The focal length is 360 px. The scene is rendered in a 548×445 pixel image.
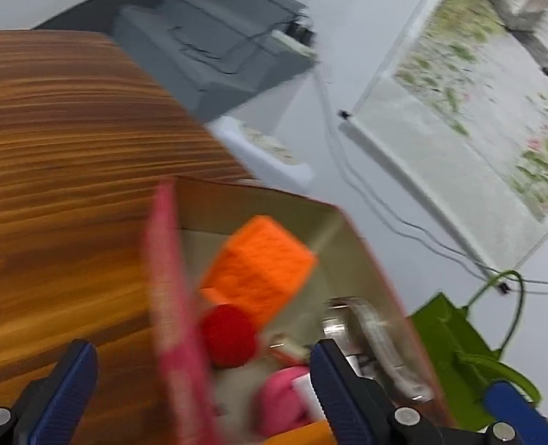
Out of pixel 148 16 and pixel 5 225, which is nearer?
pixel 5 225

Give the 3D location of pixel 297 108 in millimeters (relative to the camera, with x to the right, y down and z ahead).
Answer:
(107, -455, 1404)

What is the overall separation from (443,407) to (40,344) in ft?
0.899

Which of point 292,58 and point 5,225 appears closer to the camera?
point 5,225

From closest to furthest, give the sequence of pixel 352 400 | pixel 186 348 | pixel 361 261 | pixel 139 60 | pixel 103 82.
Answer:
pixel 352 400
pixel 186 348
pixel 361 261
pixel 103 82
pixel 139 60

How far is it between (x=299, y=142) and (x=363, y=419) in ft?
4.584

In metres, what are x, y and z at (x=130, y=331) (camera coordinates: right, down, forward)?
(-0.089, 0.069, 0.206)

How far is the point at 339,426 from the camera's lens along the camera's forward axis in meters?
0.085

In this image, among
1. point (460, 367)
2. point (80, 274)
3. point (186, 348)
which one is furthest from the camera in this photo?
point (460, 367)

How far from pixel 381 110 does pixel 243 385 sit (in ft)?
3.592

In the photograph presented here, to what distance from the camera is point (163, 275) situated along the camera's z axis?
21.1 cm

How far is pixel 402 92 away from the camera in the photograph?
1.064 m

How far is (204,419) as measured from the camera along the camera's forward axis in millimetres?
143

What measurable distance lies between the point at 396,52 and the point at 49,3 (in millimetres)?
1521

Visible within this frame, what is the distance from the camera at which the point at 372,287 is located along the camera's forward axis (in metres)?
0.300

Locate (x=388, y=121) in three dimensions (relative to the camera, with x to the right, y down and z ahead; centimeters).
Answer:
(38.5, -33.0, 111.8)

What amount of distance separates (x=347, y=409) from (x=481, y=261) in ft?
3.617

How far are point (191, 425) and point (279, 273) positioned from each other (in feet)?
0.362

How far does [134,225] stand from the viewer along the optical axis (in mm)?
272

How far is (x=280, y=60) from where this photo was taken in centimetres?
123.5

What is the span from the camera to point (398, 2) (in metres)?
1.039

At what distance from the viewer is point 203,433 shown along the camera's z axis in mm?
143

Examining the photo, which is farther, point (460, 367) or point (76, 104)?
point (460, 367)
